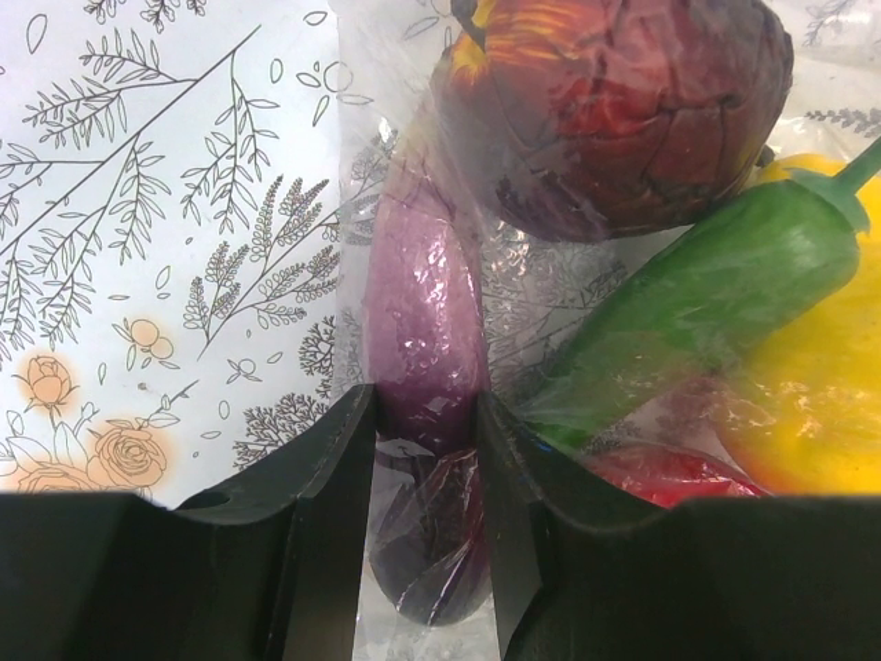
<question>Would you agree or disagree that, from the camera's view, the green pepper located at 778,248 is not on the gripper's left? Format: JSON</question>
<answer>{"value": "agree"}</answer>
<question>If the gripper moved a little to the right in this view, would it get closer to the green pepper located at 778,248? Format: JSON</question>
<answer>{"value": "yes"}</answer>
